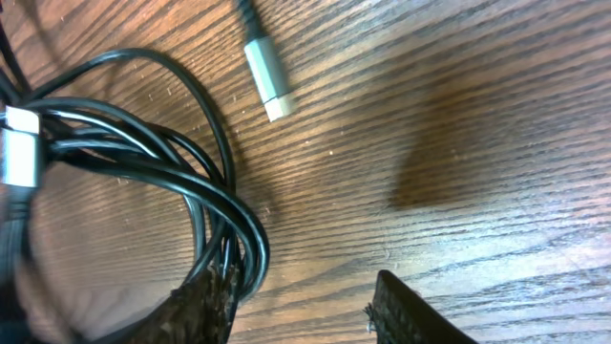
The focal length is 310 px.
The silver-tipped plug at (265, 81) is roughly 1.2 centimetres across.
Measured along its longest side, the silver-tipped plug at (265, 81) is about 3.0 centimetres.
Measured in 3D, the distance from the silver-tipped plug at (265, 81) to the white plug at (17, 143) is 9.2 centimetres.
